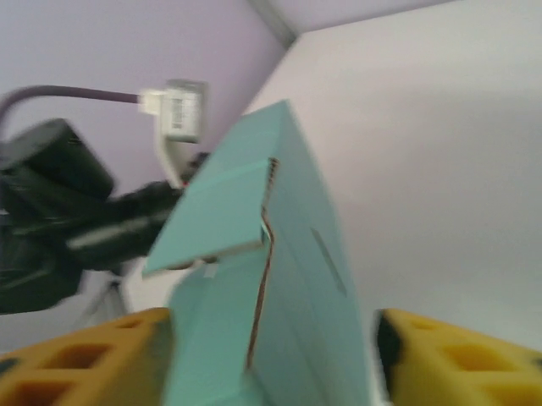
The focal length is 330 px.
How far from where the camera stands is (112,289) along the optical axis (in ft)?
2.228

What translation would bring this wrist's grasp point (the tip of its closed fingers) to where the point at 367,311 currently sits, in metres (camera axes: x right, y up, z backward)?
(0.092, -0.072, -0.230)

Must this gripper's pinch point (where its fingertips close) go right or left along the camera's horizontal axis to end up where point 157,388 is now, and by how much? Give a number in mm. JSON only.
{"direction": "left", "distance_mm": 31}

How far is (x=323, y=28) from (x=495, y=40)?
1.327ft

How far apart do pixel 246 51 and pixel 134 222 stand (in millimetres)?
651

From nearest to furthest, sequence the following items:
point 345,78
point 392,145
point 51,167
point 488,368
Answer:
point 488,368 → point 51,167 → point 392,145 → point 345,78

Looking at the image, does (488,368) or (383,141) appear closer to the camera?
(488,368)

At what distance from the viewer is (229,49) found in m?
0.767

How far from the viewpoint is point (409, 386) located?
73 mm

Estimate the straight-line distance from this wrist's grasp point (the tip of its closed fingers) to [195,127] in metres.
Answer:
0.194

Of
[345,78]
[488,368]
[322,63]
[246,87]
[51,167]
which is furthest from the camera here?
[246,87]

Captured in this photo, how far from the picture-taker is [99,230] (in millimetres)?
263

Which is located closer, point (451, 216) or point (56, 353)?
point (56, 353)

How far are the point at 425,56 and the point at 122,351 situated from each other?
20.37 inches

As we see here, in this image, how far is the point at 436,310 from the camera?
284 mm

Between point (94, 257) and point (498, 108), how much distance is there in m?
0.415

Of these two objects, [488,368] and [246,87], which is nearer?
[488,368]

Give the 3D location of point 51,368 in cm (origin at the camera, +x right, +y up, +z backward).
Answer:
(-4.3, -3.2, -6.4)

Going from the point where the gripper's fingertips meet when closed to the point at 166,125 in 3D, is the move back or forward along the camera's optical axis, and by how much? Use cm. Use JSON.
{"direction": "forward", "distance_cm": 15.6}

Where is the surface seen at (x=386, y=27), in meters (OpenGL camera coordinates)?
(0.194, 0.299, -0.559)

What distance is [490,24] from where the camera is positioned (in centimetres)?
40.9

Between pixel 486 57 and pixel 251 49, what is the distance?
54.9 cm

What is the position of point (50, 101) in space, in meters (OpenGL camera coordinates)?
(-0.414, 0.188, -0.609)

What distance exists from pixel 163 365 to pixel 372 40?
2.012 ft

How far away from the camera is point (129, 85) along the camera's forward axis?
669 millimetres

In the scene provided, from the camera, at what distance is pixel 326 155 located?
1.609ft

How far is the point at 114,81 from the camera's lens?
2.142 feet
